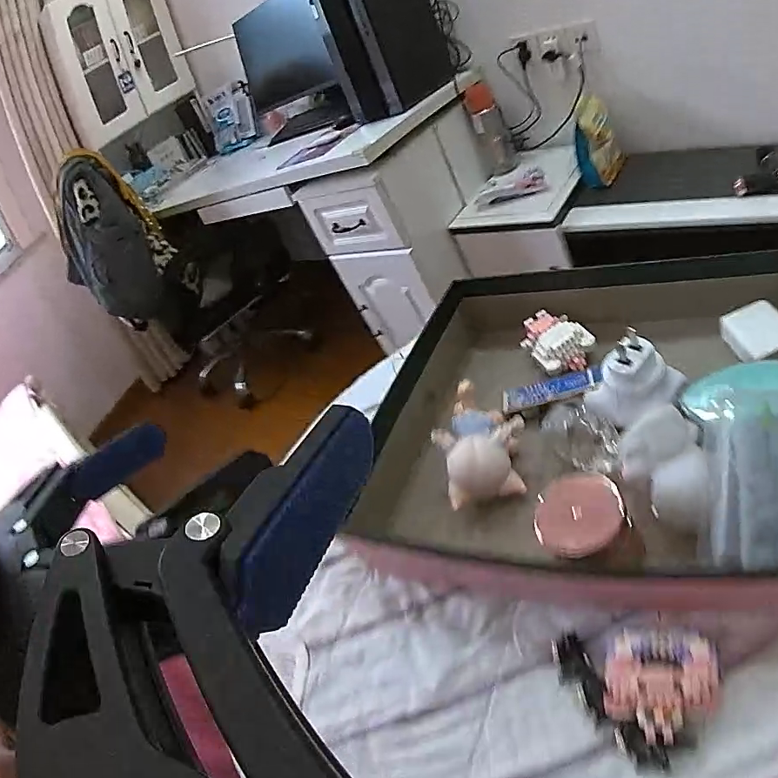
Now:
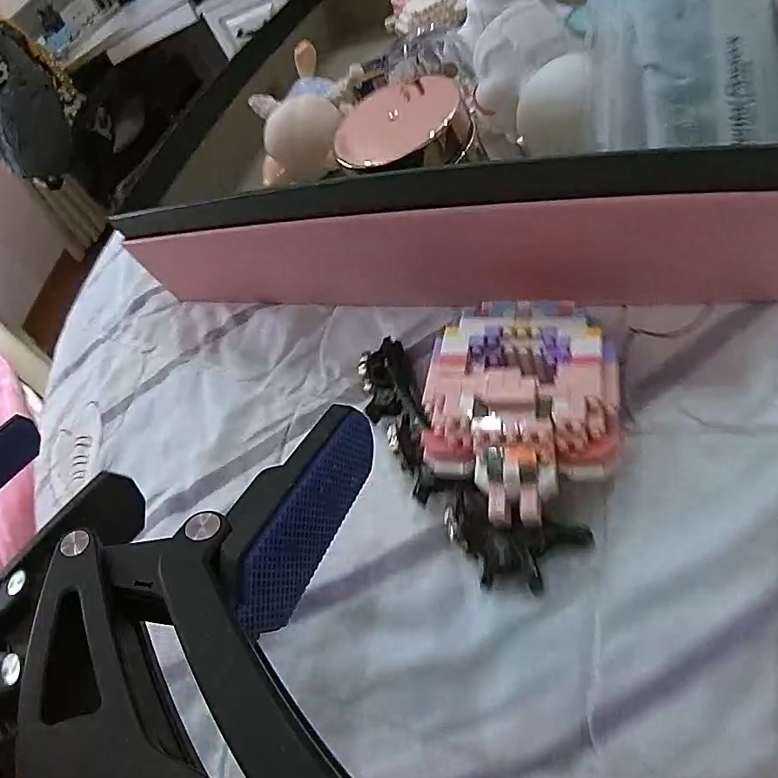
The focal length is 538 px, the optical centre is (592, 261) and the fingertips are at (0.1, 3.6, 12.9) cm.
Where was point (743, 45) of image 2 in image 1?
out of view
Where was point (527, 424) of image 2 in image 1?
[668, 694]
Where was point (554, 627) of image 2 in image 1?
out of view
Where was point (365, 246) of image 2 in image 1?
[551, 584]
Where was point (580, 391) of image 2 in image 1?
[697, 676]
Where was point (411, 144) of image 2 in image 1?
[593, 544]
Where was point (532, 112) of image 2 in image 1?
[663, 497]
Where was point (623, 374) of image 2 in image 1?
[718, 656]
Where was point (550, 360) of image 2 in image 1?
[678, 657]
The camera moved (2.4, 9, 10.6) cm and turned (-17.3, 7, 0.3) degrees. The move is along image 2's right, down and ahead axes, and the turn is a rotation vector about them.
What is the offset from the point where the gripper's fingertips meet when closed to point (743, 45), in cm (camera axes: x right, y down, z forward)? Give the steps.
Same point in image 1: out of view, so can't triangulate
Depth ≈ 14.8 cm
Right of the camera ≈ 4.5 cm
Down from the camera ≈ -6.5 cm
From the fingertips = (right, down, depth) - fingertips = (4.5, -6.5, 14.8) - (0.1, 3.6, 12.9) = (4.4, -10.1, 1.9) cm
Would the fingertips close on that exact spot? no
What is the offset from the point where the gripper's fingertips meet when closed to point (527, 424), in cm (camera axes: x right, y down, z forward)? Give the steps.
Same point in image 1: (668, 694)
Lens distortion: too large to triangulate
Depth ≈ 12.3 cm
Right of the camera ≈ -1.5 cm
Down from the camera ≈ 3.9 cm
From the fingertips = (right, down, depth) - fingertips = (-1.5, 3.9, 12.3) - (0.1, 3.6, 12.9) = (-1.6, 0.3, -0.6) cm
Would the fingertips close on that exact spot? yes
